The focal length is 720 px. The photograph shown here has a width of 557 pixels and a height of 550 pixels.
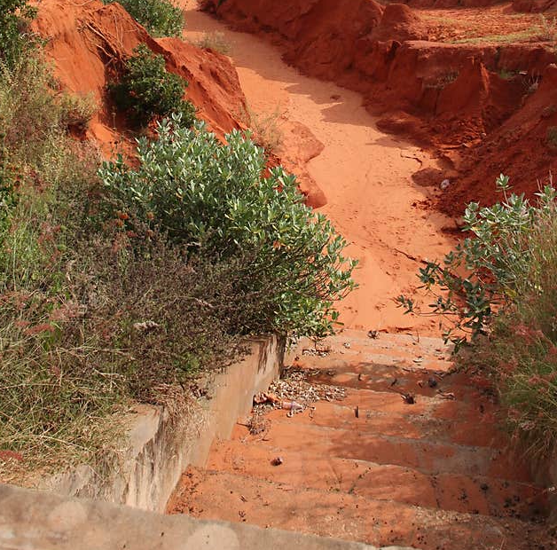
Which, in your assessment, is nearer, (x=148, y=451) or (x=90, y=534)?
(x=90, y=534)

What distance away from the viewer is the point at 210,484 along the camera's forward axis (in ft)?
12.6

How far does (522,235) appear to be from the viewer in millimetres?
5243

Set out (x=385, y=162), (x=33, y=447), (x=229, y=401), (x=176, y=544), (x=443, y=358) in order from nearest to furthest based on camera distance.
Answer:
1. (x=176, y=544)
2. (x=33, y=447)
3. (x=229, y=401)
4. (x=443, y=358)
5. (x=385, y=162)

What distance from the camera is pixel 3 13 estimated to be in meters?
8.21

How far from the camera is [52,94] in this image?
26.0 feet

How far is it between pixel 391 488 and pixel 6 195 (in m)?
2.79

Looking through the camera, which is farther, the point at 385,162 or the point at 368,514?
the point at 385,162

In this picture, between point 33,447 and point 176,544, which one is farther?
point 33,447

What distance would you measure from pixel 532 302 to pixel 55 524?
3.09 metres

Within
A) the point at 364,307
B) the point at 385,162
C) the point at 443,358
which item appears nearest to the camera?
the point at 443,358

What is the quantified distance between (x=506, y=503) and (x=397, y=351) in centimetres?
325

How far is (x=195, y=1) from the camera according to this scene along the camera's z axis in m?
22.8

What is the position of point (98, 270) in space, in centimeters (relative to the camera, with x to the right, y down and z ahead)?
(-105, -3, 423)

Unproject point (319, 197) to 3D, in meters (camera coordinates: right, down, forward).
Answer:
(0.65, -1.22, 11.31)

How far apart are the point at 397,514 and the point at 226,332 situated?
1.53 meters

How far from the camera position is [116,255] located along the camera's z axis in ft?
14.1

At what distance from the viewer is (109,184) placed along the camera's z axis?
5.33 meters

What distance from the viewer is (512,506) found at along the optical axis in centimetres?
382

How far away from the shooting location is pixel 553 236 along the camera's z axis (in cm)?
460

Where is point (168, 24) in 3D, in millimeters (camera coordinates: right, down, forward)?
(-2212, -5066, 14651)

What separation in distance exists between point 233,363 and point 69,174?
2384 mm

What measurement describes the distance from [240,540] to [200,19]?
814 inches
